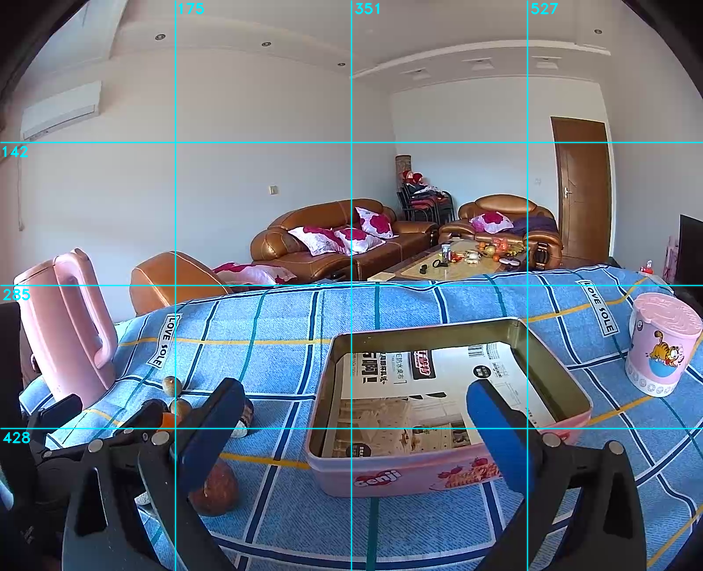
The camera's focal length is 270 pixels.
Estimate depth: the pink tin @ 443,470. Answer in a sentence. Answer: Seen from the camera, the pink tin @ 443,470 lies at a depth of 0.13m.
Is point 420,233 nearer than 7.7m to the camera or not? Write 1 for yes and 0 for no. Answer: 1
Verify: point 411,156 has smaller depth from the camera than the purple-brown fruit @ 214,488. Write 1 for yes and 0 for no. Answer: 0
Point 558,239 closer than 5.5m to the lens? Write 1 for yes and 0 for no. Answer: 1
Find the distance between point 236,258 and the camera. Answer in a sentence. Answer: Point 236,258 is at a depth of 2.36m.
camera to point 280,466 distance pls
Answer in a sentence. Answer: Looking through the camera, point 280,466 is about 0.18m away.
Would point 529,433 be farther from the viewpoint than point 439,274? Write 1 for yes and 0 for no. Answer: 0
